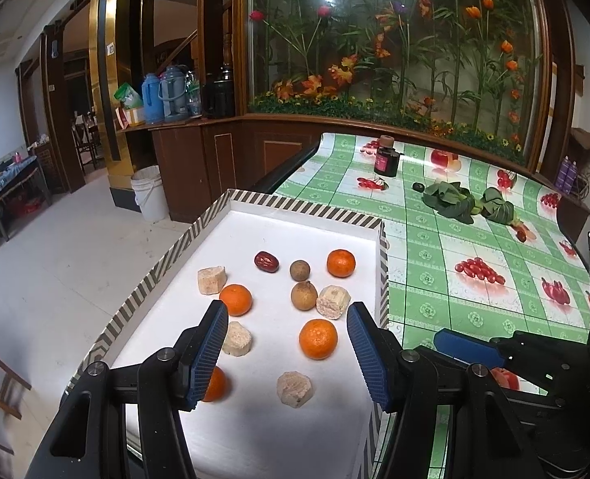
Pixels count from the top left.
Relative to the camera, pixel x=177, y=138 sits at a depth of 1.3m.
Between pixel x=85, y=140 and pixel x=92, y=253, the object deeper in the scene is pixel x=85, y=140.
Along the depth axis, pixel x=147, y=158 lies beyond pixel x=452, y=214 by 1.3m.
